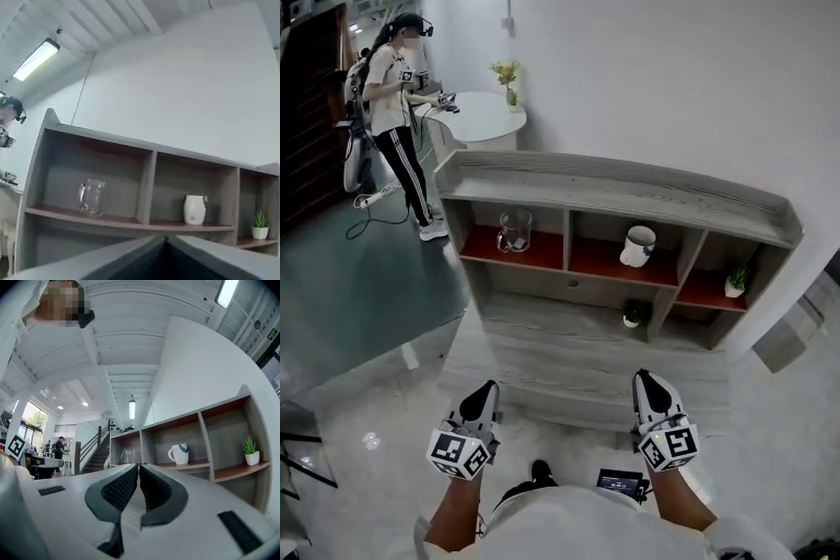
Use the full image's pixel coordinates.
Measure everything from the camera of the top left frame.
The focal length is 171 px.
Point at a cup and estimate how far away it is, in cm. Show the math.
Location: (194, 209)
Endpoints: (195, 195), (195, 225)
Apparent size = 225 - 195 = 30 px
Physical size ≈ 9.8 cm
Depth = focal length · physical size / apparent size = 171 · 9.8 / 30 = 55.9 cm
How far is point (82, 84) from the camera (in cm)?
194.7
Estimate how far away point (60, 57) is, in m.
2.105
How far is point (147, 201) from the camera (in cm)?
44.8
